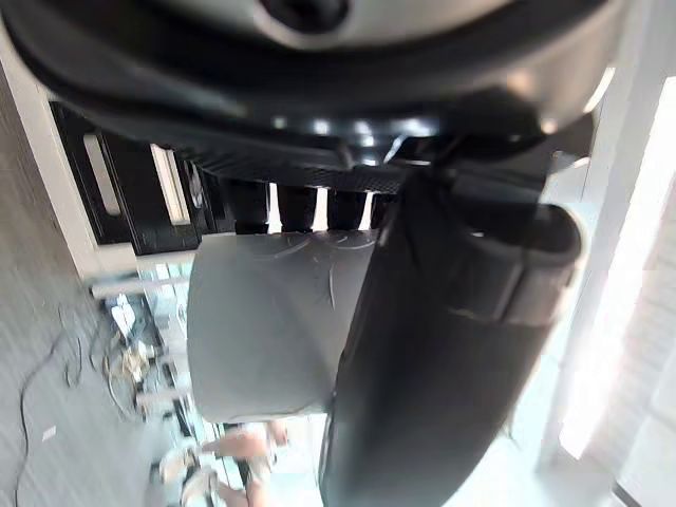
how far away is the surface at (187, 86) from the camera in this shot
[A] 3 in
[B] 2 in
[B] 2 in

Estimate the distance between the camera and the surface at (355, 175).
[A] 6 in
[B] 2 in
[C] 3 in
[D] 11 in
[C] 3 in

how far the surface at (431, 472) from the surface at (284, 337)
[A] 4 in
[B] 7 in
[C] 2 in
[C] 2 in

hey which is further back, the surface at (385, 408) or the surface at (284, 337)
[A] the surface at (385, 408)
[B] the surface at (284, 337)
[B] the surface at (284, 337)

Report the depth value at the surface at (420, 343). Round it.
2 in

i need the depth for the surface at (339, 491)
[A] 5 in
[B] 3 in
[B] 3 in

The surface at (431, 472) is less than 2 in from camera, true?
[A] No
[B] Yes
[A] No

The surface at (385, 408) from the surface at (339, 491), distance?
[A] 1 in
[B] 2 in
[A] 1 in

